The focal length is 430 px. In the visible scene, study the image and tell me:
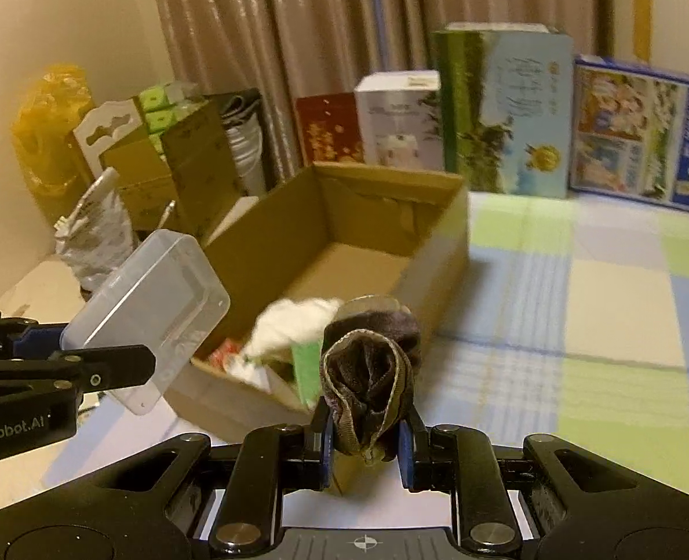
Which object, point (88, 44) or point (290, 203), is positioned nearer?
point (290, 203)

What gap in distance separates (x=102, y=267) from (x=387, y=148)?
87.8 centimetres

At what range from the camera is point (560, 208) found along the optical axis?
24.19 inches

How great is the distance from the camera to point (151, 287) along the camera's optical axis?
0.554ft

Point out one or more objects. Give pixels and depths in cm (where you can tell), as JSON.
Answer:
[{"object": "table", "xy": [638, 310], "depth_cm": 42.5}, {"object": "folded dark sock", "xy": [369, 374], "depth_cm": 11.5}, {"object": "box", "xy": [412, 252]}]

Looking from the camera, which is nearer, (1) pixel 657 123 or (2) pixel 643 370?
(2) pixel 643 370

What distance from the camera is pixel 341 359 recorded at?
115 mm

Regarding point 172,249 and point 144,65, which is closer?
point 172,249

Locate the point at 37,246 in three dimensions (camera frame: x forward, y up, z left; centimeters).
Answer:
(142.0, 15.4, 122.8)

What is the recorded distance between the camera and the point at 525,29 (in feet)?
1.68

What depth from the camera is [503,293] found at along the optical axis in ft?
1.61

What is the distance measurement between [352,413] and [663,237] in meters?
0.63

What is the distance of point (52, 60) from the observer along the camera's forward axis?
1.28 metres

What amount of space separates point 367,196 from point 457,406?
0.939ft

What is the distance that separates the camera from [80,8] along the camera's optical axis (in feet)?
4.31

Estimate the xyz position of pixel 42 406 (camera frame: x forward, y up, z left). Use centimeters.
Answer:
(10.5, -3.6, 9.3)

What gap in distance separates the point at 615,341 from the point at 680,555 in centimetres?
43.6

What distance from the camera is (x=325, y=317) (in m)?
0.42
